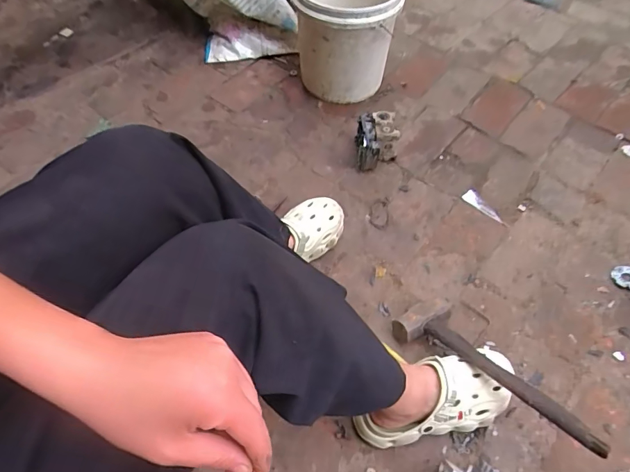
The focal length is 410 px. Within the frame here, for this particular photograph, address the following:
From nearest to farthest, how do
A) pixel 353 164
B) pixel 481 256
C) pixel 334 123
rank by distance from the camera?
pixel 481 256, pixel 353 164, pixel 334 123

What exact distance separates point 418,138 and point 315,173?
27.0 centimetres

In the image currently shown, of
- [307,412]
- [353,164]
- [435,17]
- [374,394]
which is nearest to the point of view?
[307,412]

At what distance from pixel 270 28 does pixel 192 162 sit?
3.139 feet

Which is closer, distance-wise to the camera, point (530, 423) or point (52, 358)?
point (52, 358)

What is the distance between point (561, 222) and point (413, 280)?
1.161ft

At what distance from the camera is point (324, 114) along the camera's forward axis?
42.98 inches

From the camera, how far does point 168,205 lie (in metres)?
0.362

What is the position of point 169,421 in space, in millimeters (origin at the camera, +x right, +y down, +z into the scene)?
(-84, 107, 238)

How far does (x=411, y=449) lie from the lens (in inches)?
26.10

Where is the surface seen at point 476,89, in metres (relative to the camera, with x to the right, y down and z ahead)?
(0.430, -0.389, 1.093)

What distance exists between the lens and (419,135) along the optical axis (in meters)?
1.013

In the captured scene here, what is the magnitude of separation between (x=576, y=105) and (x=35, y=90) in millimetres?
1429

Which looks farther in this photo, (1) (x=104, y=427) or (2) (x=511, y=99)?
(2) (x=511, y=99)

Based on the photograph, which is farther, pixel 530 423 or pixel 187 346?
pixel 530 423

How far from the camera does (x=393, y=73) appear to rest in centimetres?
123.8

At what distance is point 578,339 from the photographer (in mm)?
738

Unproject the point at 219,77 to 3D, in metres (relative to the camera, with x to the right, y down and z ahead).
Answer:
(-0.278, -0.463, 1.202)

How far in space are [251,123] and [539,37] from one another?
86.8cm

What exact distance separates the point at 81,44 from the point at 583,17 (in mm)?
1512

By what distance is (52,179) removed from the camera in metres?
0.347

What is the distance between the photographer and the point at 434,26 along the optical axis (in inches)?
49.67

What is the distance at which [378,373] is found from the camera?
467 millimetres
